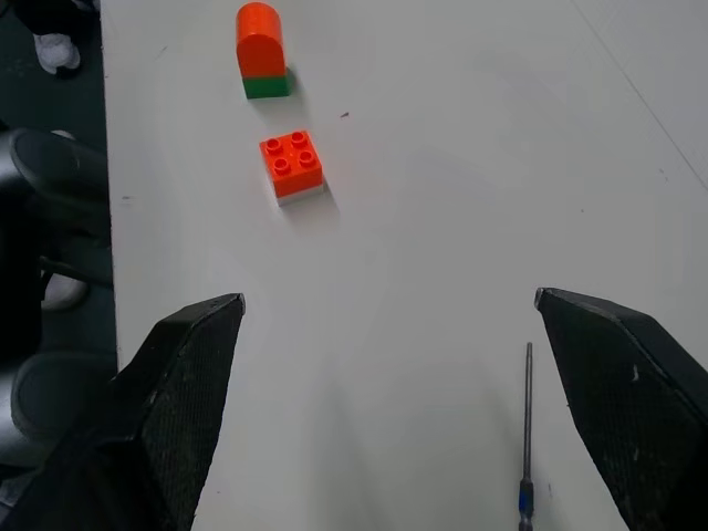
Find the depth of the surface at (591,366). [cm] About 8.1 centimetres
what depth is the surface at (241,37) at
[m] About 0.267 metres
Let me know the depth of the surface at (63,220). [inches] About 17.2 inches
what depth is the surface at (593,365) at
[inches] About 3.2 inches
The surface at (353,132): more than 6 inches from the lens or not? Yes
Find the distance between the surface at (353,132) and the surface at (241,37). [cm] About 9.4 centimetres
